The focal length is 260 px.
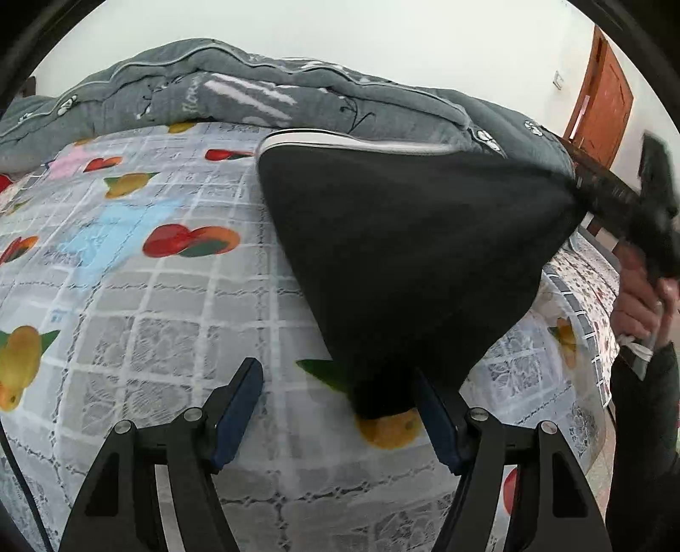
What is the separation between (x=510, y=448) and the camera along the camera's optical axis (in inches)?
2.35

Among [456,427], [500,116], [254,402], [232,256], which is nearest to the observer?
[456,427]

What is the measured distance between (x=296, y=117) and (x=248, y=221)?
0.307m

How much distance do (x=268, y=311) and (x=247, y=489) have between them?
97 mm

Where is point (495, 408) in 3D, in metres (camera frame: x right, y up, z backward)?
(0.108, -0.077, -0.141)

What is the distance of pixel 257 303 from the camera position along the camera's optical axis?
0.149m

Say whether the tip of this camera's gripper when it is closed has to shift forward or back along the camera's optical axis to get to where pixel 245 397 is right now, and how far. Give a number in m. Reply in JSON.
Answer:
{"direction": "back", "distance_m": 0.036}

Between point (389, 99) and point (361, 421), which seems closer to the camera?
point (361, 421)

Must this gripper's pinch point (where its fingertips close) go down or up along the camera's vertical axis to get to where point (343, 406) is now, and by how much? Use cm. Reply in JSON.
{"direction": "down", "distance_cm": 2.0}

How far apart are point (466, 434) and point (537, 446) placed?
0.028 meters

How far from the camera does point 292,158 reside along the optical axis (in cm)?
21.0

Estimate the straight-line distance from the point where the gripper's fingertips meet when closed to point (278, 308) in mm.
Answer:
47

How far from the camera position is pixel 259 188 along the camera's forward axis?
0.878 feet

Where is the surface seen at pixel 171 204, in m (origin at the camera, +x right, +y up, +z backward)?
(-0.162, 0.090, -0.210)

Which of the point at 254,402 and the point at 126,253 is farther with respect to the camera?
the point at 126,253

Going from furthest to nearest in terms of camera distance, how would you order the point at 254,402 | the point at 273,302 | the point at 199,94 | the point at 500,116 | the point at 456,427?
the point at 500,116 → the point at 199,94 → the point at 273,302 → the point at 254,402 → the point at 456,427

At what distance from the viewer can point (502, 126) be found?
493mm

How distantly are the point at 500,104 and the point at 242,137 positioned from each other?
0.987 metres

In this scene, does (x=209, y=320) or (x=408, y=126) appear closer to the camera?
(x=209, y=320)

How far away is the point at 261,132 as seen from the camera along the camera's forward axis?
15.31 inches

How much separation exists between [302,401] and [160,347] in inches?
3.11

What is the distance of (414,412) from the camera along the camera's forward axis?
0.419ft

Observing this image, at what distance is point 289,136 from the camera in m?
0.246

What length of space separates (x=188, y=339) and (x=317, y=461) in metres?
0.089

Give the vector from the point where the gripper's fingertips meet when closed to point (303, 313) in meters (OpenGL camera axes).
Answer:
(-0.019, 0.024, -0.022)

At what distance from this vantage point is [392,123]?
16.62 inches

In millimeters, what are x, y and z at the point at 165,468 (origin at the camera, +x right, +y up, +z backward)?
(-74, -76, -77)
